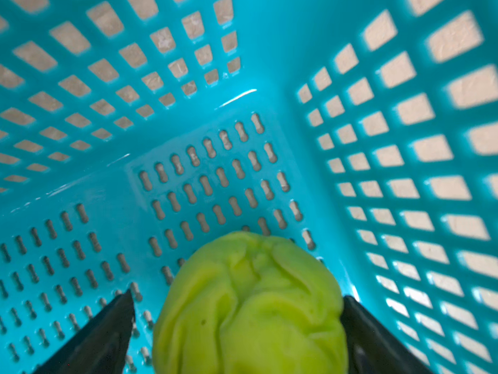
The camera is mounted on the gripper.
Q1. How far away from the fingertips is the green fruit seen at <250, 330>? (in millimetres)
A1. The gap is 28 millimetres.

